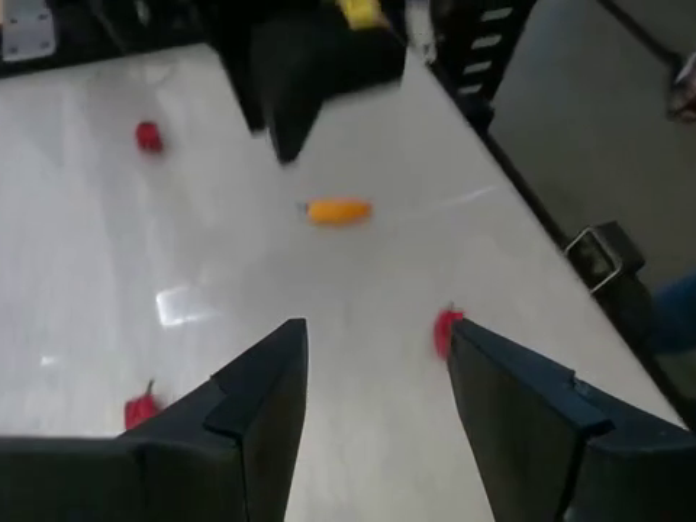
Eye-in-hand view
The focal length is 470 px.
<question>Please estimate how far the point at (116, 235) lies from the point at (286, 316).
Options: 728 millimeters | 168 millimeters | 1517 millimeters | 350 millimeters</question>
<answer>168 millimeters</answer>
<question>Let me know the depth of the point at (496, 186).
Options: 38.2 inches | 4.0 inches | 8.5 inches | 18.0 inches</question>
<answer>18.0 inches</answer>
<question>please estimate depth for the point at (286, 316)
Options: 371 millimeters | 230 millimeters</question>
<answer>371 millimeters</answer>
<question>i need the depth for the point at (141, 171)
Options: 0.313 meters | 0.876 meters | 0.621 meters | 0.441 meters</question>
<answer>0.441 meters</answer>
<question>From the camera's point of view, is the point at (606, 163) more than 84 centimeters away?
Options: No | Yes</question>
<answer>Yes</answer>
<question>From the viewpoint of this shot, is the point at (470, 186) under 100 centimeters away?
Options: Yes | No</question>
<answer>Yes</answer>
